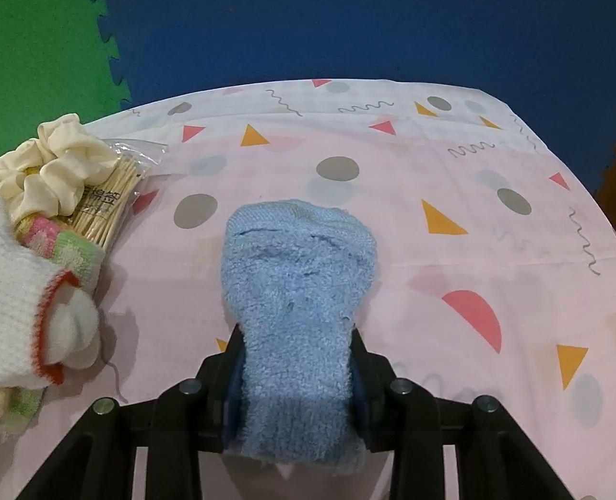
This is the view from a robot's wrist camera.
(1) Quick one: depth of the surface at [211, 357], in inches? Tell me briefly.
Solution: In camera coordinates, the surface at [211, 357] has a depth of 3.6in.
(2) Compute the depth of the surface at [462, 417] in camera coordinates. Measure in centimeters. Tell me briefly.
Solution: The camera sees the surface at [462, 417] at a depth of 6.6cm.
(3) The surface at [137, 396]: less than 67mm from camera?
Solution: no
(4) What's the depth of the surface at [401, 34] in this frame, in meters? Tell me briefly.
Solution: The depth of the surface at [401, 34] is 0.288m.
